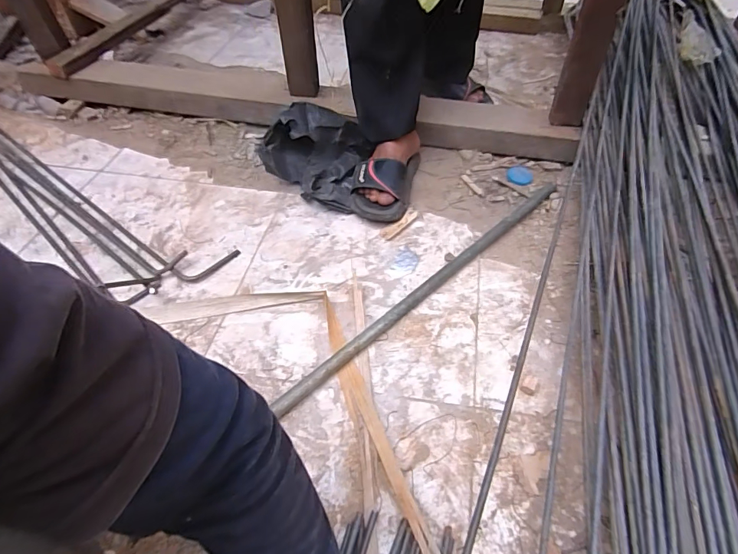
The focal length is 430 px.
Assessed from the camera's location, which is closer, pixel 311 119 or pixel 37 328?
pixel 37 328

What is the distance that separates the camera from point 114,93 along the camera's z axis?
3.644 ft

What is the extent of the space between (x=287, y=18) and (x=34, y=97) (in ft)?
2.369

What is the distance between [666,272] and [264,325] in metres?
0.612

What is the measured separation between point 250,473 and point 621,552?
38.7 cm

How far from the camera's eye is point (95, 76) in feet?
3.623

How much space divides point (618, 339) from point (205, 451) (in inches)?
20.90

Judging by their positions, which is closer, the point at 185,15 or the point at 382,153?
the point at 382,153

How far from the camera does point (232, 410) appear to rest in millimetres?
287

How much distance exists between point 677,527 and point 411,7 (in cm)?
82.0

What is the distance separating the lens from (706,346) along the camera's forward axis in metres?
0.518

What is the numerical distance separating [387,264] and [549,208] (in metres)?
0.372

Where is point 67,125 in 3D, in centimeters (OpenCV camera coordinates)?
(-72.1, -36.5, 111.4)

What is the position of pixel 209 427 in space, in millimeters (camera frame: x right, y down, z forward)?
(-92, 88, 261)

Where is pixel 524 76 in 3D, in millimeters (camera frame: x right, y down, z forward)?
(456, -584, 1212)

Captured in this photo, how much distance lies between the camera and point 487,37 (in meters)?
1.396

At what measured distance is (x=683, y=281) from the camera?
0.573m

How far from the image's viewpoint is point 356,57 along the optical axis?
78.2 cm

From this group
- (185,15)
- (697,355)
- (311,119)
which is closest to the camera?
(697,355)

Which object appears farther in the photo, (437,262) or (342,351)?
(437,262)

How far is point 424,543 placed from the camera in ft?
1.492

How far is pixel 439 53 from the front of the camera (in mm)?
1046

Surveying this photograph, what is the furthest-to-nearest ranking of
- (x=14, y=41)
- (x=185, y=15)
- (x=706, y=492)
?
(x=185, y=15) → (x=14, y=41) → (x=706, y=492)
